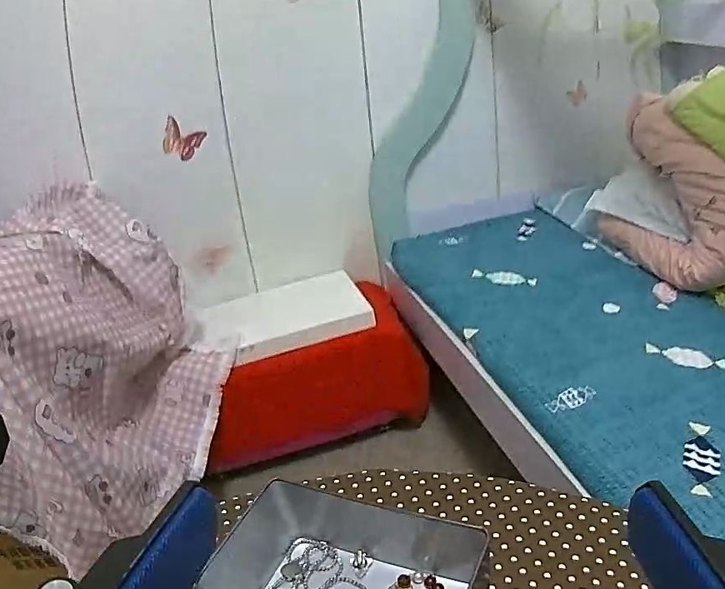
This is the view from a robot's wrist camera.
Which object has the greater depth, the surface at (398,582) or the surface at (549,62)?
Answer:
The surface at (549,62).
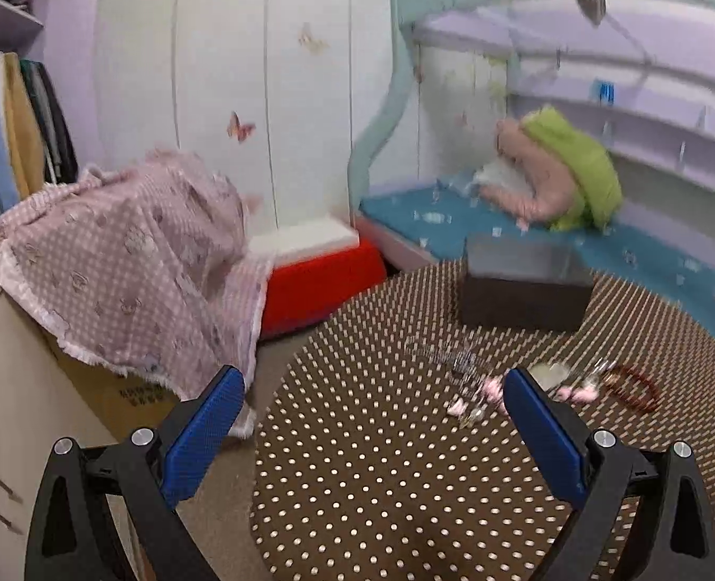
Which object has the greater depth, the surface at (117,418) or the surface at (346,243)?
Answer:
The surface at (346,243).
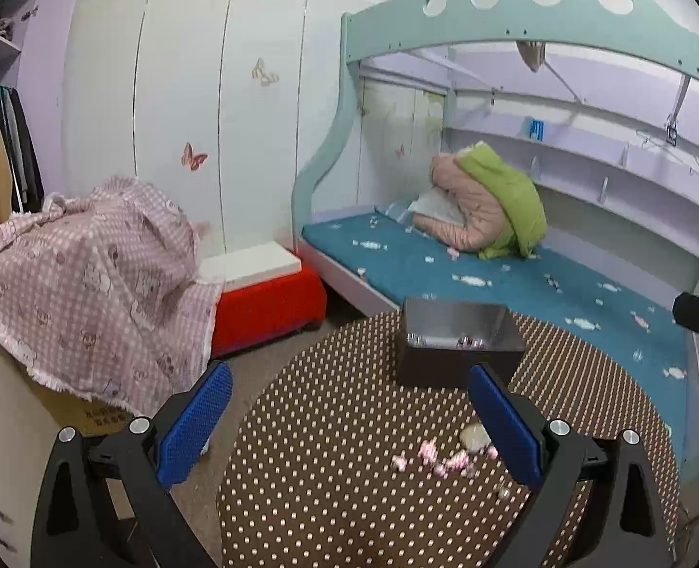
Which object has the greater depth, the surface at (194,130) or the surface at (351,161)?
Answer:
The surface at (351,161).
